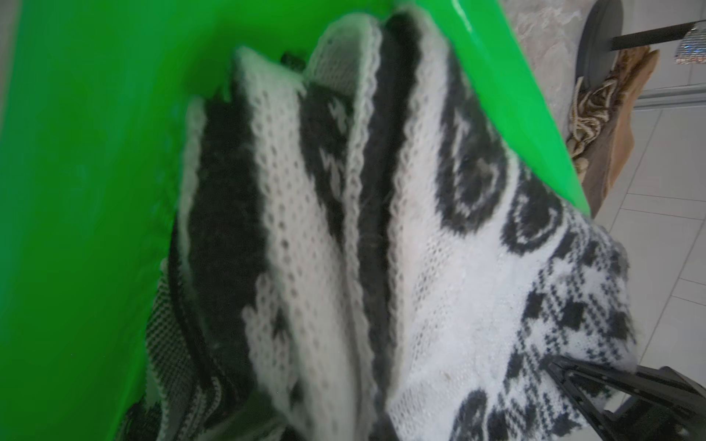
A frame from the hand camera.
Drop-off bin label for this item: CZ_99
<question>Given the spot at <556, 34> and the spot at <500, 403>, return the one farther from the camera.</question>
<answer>The spot at <556, 34>.</answer>
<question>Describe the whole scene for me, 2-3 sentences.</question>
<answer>A black and white patterned knit fabric lies folded in a bright green plastic container, with part of it hanging over the side. Black gripper jaws reach in from the lower right, at the patterned end of the fabric. In the background there are pale floor tiles, a dark round base with a pole, and a brown item with cream cord-like strands.</answer>
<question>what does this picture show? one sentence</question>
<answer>It shows a close-up of a folded black and white knit textile in a bright green container, with a black gripper at its patterned end.</answer>
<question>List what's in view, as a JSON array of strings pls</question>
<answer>["black and white knit fabric", "bright green plastic container", "black gripper jaws", "dark round base with a pole", "brown item", "cream cord-like strands", "pale floor tiles"]</answer>
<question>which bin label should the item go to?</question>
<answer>It should go to the bin labelled CZ_99.</answer>
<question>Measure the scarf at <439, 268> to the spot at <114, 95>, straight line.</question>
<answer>About 10.1 centimetres.</answer>
